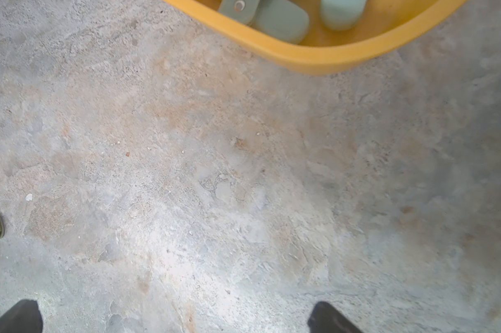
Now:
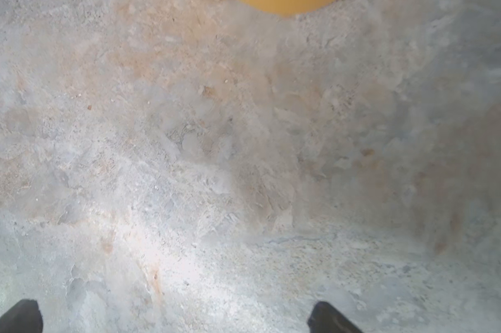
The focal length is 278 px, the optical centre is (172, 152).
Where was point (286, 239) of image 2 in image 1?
[322, 292]
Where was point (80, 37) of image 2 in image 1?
[119, 89]
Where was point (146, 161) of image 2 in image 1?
[180, 207]
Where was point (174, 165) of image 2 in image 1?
[208, 212]
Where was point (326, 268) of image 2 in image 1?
[366, 325]
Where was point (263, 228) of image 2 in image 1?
[298, 279]
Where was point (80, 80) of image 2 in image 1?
[119, 129]
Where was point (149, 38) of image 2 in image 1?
[183, 91]
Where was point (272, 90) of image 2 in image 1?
[304, 143]
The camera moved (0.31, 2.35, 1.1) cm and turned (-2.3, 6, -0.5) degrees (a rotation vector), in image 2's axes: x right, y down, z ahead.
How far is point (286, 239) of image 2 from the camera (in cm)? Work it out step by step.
Match in image 1: (322, 292)
Lens distortion: small, but non-square pixels can throw off triangulation
Depth by eye ≈ 16.6 cm
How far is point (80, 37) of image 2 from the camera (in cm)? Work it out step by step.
Match in image 1: (119, 89)
Lens distortion: small, but non-square pixels can throw off triangulation
Depth by eye ≈ 21.1 cm
